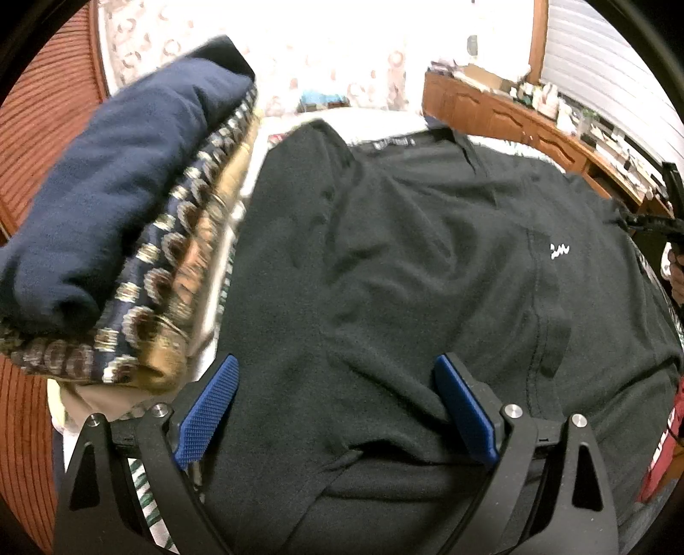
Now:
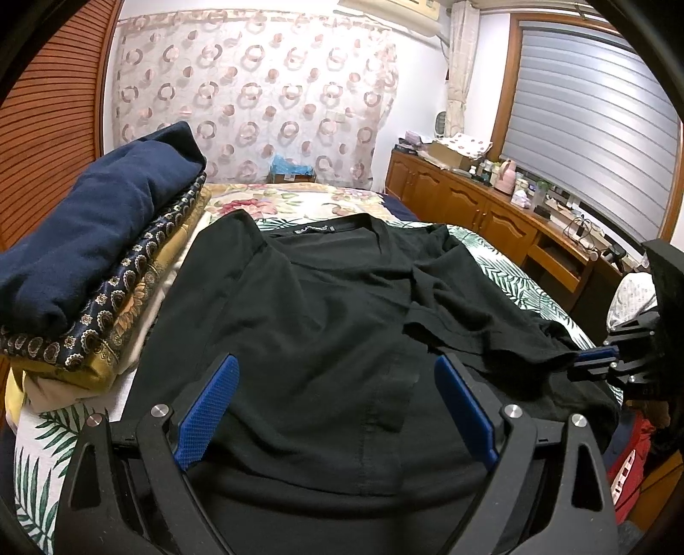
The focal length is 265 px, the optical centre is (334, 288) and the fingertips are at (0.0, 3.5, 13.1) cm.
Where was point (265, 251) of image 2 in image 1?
[355, 166]
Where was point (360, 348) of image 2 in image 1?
[503, 275]
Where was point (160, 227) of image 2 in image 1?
[216, 144]
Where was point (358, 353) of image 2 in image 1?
[504, 282]
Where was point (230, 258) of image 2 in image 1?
[319, 173]
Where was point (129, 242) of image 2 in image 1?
[178, 165]
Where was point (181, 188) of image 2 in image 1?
[233, 101]
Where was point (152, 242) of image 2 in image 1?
[211, 162]
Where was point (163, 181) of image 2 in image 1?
[214, 90]
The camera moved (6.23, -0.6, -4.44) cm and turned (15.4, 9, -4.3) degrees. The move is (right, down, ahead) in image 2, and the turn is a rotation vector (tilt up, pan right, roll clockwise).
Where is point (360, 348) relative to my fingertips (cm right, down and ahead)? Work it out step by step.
In image 1: (503, 275)
Lens distortion: too large to triangulate
Estimated depth ≈ 20.0 cm
Right of the camera = (x − centre x) × depth / focal length = (360 − 334) × 20.0 / 265 = 2.0 cm
Down from the camera = (y − centre y) × depth / focal length = (348 − 288) × 20.0 / 265 = 4.5 cm
Offset = (right, down, depth) − fingertips = (2.0, 4.5, 20.0) − (0.0, 3.5, 13.1) = (2.0, 1.0, 6.9) cm
Would closing now pinch that exact spot? no
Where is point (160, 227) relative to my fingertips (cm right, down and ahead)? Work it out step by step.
In image 1: (216, 144)
Lens distortion: too large to triangulate
Estimated depth ≈ 19.3 cm
Right of the camera ≈ -15.4 cm
Down from the camera ≈ -5.4 cm
Offset = (right, down, depth) − fingertips = (-15.4, -5.4, 19.3) − (0.0, 3.5, 13.1) = (-15.4, -8.9, 6.2) cm
Would closing now pinch that exact spot? no
